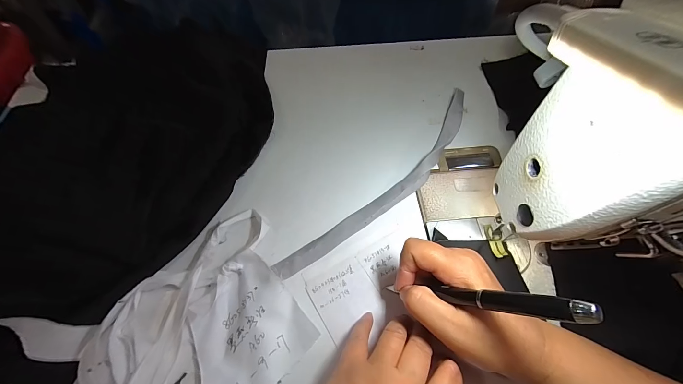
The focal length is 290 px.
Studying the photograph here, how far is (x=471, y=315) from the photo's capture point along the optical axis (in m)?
0.197

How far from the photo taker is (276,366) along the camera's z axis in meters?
0.237

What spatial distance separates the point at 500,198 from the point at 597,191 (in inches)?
3.22

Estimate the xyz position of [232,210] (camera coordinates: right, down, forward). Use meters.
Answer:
(-0.116, 0.020, 0.308)

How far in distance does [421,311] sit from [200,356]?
0.610ft

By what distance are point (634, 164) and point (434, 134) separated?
236 mm

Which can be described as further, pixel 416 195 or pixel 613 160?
pixel 416 195

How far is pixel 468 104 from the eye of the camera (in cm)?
38.5

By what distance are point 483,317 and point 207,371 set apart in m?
0.216

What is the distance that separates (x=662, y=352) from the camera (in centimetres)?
25.1

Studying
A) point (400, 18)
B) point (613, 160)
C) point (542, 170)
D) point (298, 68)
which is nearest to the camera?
point (613, 160)

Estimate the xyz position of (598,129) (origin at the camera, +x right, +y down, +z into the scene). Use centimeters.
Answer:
(13.0, -3.2, 14.6)

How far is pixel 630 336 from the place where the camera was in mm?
279

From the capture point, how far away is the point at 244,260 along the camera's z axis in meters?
0.273

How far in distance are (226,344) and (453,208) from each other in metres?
0.256

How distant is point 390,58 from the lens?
1.440 ft

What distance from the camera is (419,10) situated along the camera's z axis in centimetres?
67.3

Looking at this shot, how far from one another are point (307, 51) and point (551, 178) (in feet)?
1.279

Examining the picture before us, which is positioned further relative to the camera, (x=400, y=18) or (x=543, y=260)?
(x=400, y=18)

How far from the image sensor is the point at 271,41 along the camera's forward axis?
1.996ft

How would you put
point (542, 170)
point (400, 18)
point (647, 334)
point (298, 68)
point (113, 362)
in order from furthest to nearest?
point (400, 18), point (298, 68), point (647, 334), point (113, 362), point (542, 170)

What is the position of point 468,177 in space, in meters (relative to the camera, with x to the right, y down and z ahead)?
(0.146, -0.017, 0.329)

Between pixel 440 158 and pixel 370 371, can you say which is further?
pixel 440 158
